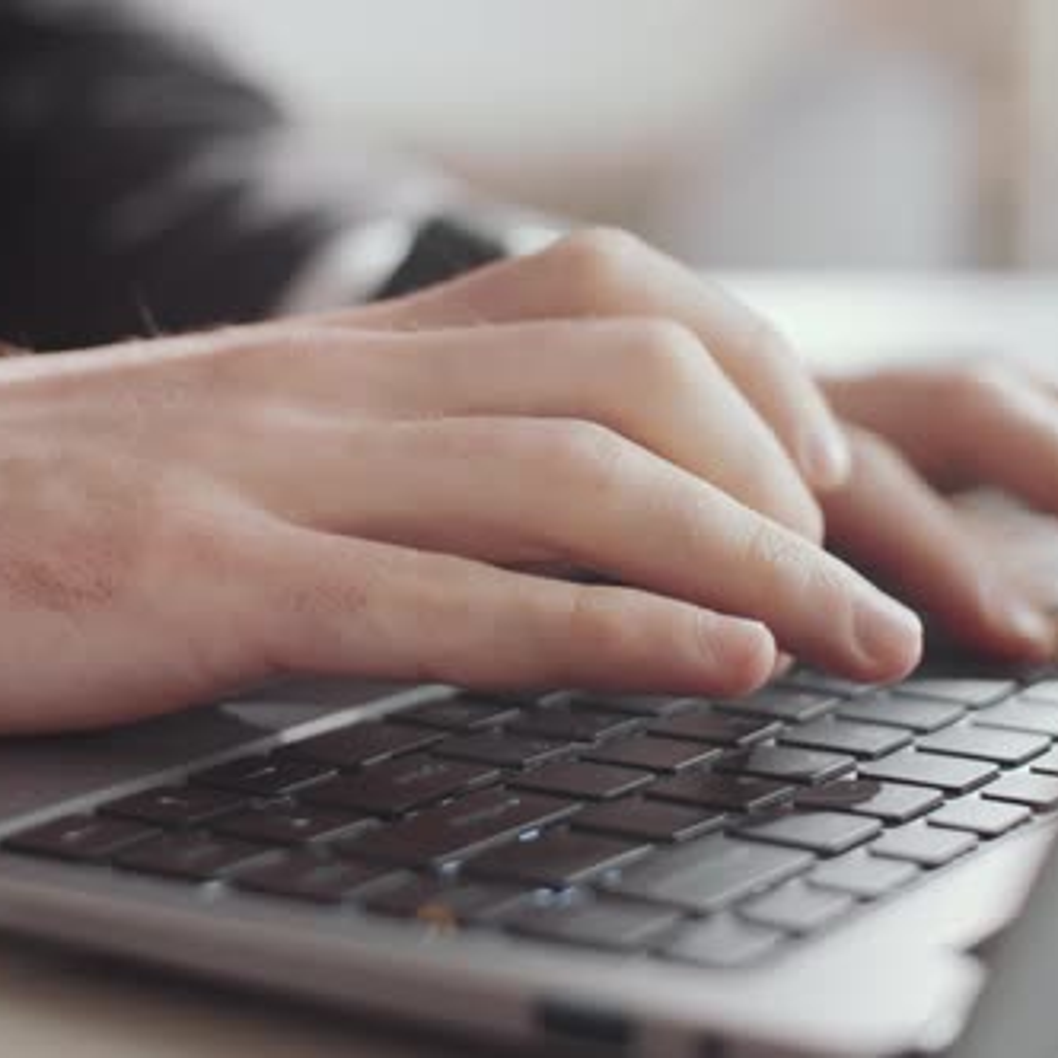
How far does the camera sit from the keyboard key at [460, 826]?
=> ~0.436 metres
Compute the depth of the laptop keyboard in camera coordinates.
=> ~0.446 metres
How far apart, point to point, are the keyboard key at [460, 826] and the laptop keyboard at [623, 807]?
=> ~0.025 metres
